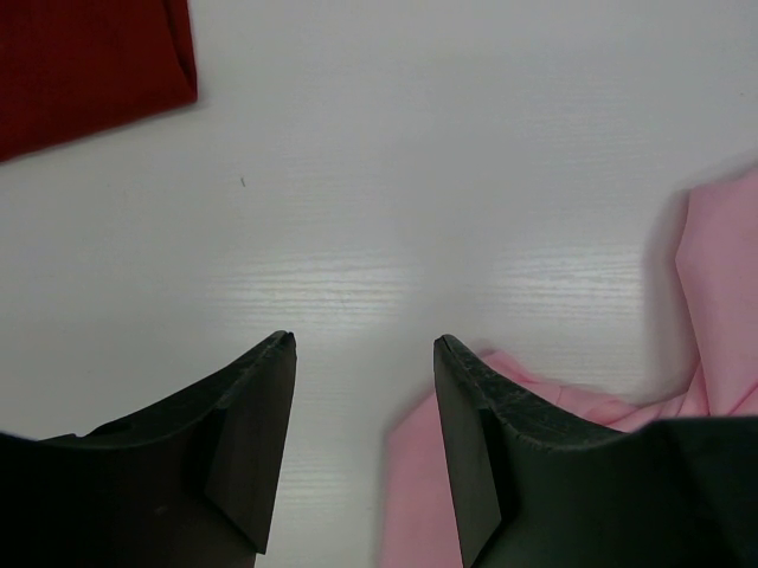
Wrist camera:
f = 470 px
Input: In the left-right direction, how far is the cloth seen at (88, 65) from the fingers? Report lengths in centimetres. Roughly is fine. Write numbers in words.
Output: eighteen centimetres left
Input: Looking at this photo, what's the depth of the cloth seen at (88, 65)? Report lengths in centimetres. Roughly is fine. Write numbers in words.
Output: twenty-nine centimetres
